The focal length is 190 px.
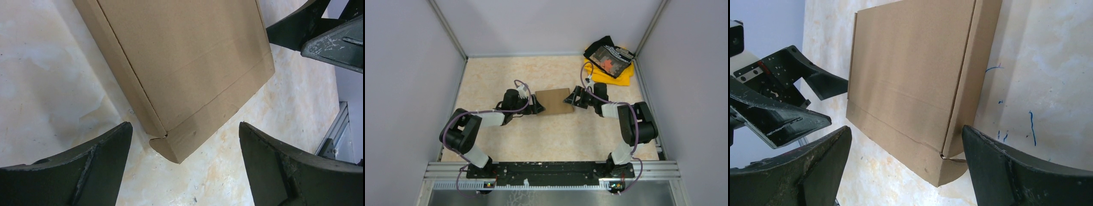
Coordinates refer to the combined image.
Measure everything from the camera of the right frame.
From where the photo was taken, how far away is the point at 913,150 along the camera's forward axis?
0.17 metres

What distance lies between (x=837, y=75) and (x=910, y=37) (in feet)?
0.92

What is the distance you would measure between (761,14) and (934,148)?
0.73 m

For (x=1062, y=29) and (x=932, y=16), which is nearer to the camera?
(x=1062, y=29)

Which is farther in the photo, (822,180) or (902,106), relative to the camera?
(902,106)

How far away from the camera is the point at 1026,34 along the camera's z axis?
0.435ft

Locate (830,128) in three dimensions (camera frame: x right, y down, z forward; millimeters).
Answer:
(-194, 57, 444)

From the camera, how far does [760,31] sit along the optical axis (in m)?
0.60

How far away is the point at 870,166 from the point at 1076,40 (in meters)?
0.29

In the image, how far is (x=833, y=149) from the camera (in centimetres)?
11.2

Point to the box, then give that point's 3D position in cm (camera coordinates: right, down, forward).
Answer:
(914, 86), at (0.2, -1.7, 17.3)

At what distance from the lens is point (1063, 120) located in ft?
0.39

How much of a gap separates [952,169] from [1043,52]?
110mm

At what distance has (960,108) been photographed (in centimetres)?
14.1

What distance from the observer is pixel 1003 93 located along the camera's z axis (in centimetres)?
14.6

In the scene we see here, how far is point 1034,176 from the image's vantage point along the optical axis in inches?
2.55

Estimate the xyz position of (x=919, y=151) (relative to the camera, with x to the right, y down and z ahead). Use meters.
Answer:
(0.007, 0.043, 0.169)
